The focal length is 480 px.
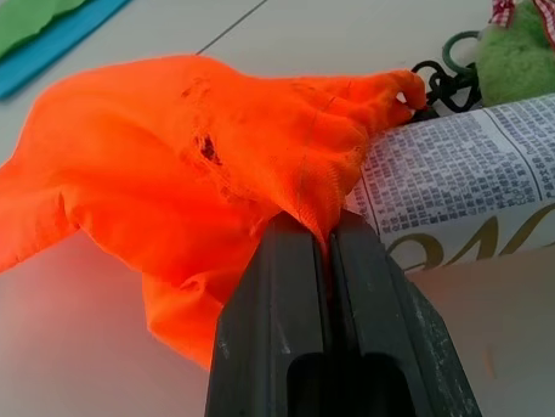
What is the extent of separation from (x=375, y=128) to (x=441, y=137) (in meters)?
0.02

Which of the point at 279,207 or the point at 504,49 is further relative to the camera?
the point at 504,49

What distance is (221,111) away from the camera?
11.5 centimetres

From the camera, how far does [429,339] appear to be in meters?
0.07

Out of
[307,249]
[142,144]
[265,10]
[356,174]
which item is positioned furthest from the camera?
[265,10]

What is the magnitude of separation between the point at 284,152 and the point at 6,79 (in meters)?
0.34

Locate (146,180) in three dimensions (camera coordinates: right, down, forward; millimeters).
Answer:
(-36, -8, 132)

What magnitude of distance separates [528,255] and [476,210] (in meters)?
0.03

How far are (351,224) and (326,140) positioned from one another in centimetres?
2.5

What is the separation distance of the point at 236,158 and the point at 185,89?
0.04 m

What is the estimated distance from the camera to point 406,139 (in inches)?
4.76

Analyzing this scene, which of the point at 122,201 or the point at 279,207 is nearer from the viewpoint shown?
the point at 279,207

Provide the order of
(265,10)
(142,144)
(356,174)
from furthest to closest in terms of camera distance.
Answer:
(265,10) → (142,144) → (356,174)

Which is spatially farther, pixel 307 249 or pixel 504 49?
pixel 504 49

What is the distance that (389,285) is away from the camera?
7.2 centimetres

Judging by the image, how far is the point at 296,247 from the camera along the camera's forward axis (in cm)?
7.9

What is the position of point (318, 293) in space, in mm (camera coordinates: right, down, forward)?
(6, 12, 71)

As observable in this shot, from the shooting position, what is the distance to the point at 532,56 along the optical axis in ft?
0.51

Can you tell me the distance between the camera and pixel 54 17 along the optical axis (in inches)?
15.37

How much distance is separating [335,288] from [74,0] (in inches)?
16.30

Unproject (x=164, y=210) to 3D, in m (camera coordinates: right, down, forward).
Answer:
(-0.030, 0.001, 0.127)

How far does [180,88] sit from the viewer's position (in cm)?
13.3

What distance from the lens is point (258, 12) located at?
0.28m
